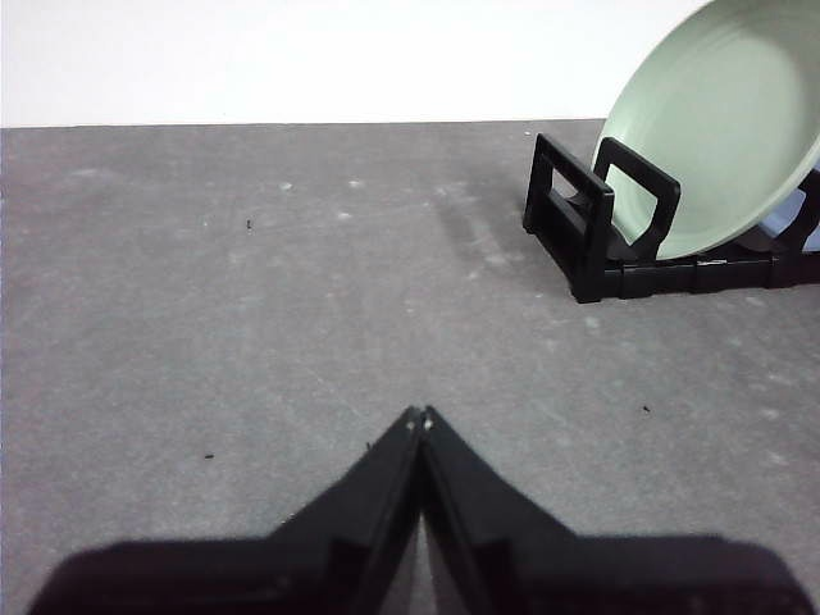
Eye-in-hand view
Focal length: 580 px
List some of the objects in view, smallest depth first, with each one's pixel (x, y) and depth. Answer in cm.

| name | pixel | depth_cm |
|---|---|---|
| pale green plate | [728, 104] | 39.9 |
| black dish rack | [568, 208] | 42.1 |
| light blue plate | [787, 212] | 42.3 |

